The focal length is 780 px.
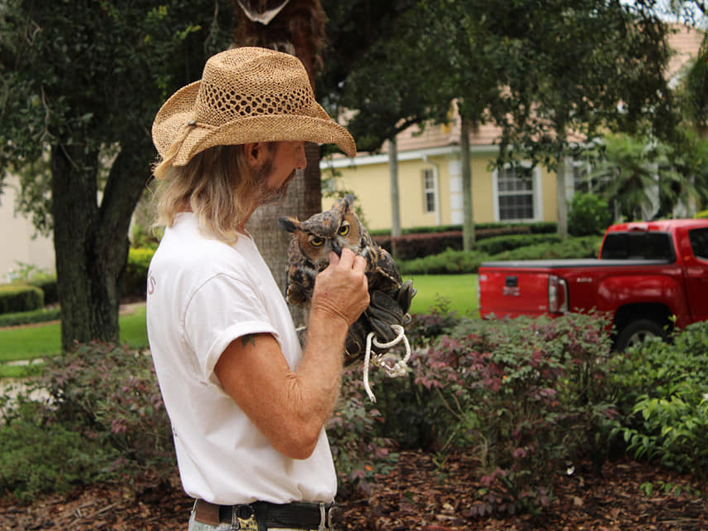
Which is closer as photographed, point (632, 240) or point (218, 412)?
point (218, 412)

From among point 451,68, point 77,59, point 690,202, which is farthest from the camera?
point 690,202

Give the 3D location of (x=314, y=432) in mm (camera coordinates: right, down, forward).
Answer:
(-85, 364, 1700)

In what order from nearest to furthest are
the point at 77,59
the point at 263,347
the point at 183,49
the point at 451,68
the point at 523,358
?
the point at 263,347 → the point at 523,358 → the point at 77,59 → the point at 183,49 → the point at 451,68

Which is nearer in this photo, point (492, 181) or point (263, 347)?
point (263, 347)

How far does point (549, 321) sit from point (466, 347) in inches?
35.4

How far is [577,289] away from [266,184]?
7.20 m

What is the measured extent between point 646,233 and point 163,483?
701 cm

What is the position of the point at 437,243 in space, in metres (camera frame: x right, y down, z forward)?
(2.95, -0.78, 27.73)

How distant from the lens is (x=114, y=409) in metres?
5.04

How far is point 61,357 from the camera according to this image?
20.2 ft

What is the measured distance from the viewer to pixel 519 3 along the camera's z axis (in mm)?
7647

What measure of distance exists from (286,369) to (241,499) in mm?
337

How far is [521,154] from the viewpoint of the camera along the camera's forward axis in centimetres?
856

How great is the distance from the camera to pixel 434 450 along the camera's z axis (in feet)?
19.0

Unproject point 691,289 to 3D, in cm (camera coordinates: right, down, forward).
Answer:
(396, 28, 910)

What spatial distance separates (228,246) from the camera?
1.78m

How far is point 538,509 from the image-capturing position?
449cm

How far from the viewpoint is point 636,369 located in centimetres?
561

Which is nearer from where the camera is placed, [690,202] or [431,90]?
[431,90]

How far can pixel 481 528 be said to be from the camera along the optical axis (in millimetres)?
4494

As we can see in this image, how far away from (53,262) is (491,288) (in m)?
17.8

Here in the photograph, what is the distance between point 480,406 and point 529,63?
4095 mm
